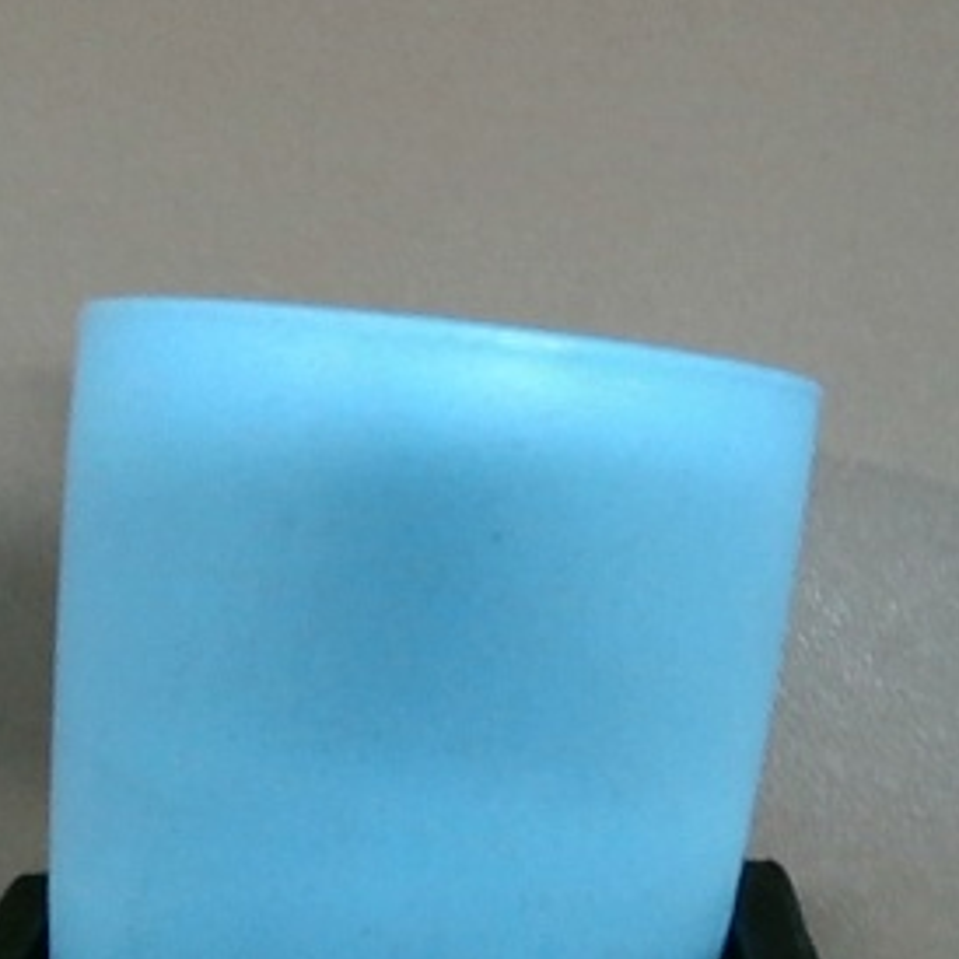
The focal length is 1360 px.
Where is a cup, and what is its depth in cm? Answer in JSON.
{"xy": [425, 617], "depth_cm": 11.0}
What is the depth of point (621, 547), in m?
0.11
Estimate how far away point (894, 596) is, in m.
0.19
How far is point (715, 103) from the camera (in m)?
0.20
